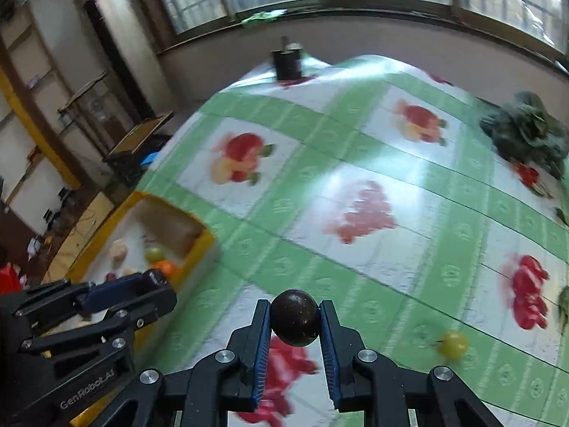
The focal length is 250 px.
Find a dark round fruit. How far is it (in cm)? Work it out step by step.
Location: (295, 317)
Opposite edges: (294, 288), (294, 346)
Size in the image = 346 - 288 = 58 px
Physical size ≈ 2.7 cm
Distance = focal length × physical size / size in the image = 250 × 2.7 / 58 = 11.6 cm
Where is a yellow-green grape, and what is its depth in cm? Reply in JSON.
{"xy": [454, 344], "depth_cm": 16.0}
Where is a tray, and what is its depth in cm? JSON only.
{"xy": [198, 247], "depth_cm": 23.8}
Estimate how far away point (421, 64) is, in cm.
80.7
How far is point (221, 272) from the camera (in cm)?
26.4
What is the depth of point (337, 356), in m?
0.08
